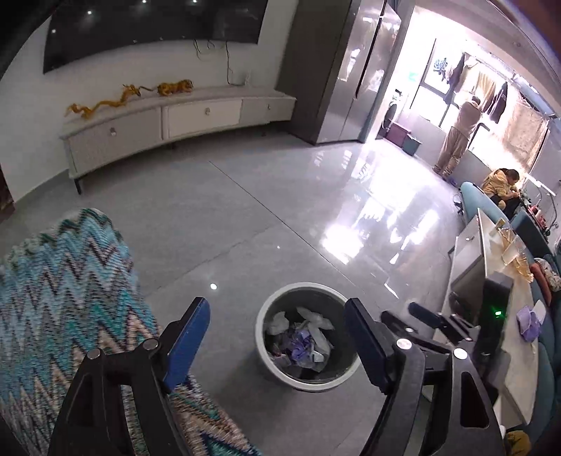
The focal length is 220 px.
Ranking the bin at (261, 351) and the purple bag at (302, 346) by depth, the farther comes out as the purple bag.
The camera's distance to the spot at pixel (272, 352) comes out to 457 millimetres.
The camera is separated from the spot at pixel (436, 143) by 2494 millimetres.
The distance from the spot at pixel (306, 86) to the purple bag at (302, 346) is 1894 millimetres.
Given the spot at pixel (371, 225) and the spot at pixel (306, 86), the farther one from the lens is the spot at pixel (306, 86).
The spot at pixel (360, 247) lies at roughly 1008 millimetres from the camera.
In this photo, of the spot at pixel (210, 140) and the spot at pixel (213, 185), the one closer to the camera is the spot at pixel (213, 185).
